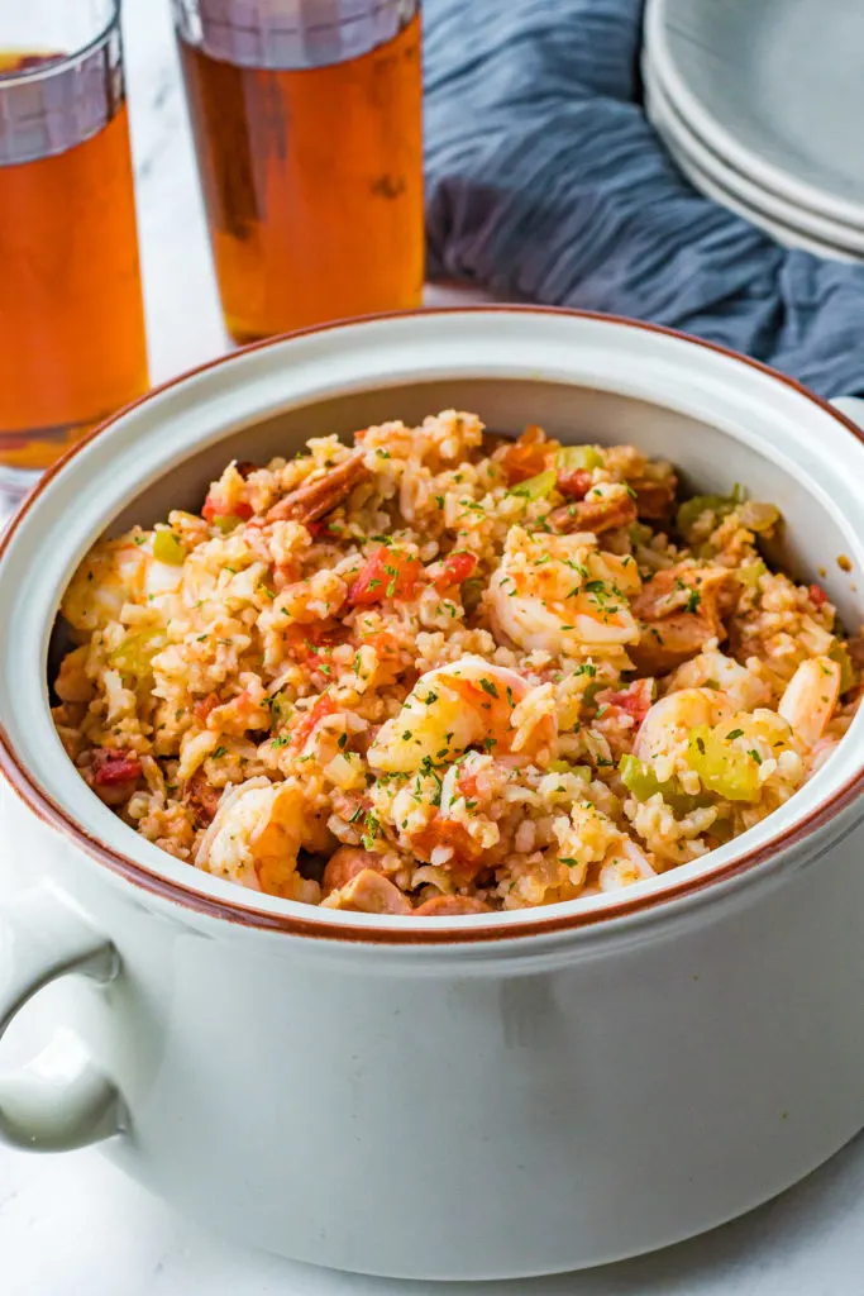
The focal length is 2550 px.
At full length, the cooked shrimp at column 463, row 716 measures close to 1.7 inches.
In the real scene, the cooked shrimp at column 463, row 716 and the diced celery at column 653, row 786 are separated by 1.8 inches, point to point.
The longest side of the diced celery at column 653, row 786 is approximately 0.8 inches.
